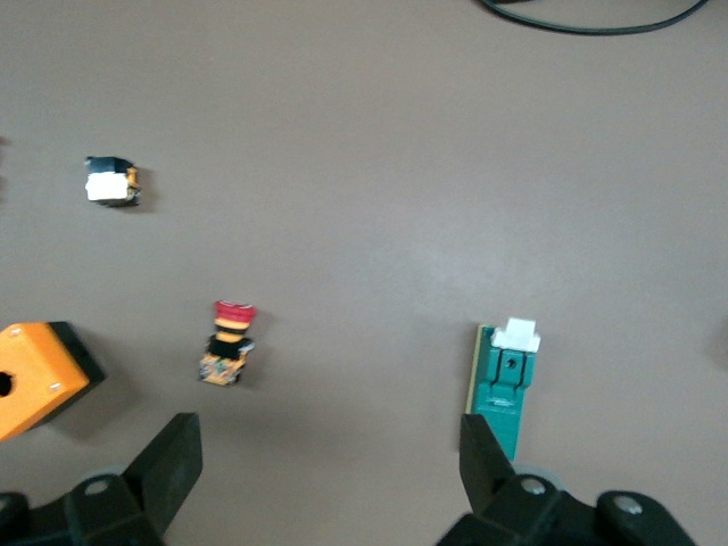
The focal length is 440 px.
camera to the load switch at <506, 378> distance pls
15 inches.
What's the camera depth reading for the point at <215, 463>?
17 inches.
depth of the point at <170, 391>
17 inches.
What's the distance from my viewpoint to the point at <193, 75>?
17 inches.
Tell me the distance between the camera and the point at <197, 279>.
17 inches.
Measure the load switch at <506, 378> to the point at <170, 391>, straight line.
12 inches.
Can you tell how far the point at <248, 311> is from the camera?
16 inches.
Tell me how far into the scene the point at <399, 302> sits, measured from the camera.
17 inches.
